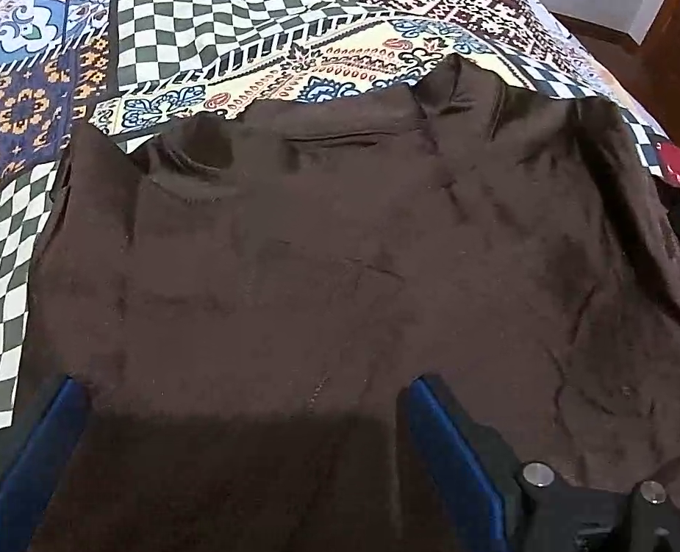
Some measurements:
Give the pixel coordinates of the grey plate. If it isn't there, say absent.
absent
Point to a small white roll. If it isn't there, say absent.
absent
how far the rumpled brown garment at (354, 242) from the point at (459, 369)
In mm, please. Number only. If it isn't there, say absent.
55
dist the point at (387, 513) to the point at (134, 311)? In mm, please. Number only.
95
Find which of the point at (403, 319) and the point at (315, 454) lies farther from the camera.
point at (403, 319)
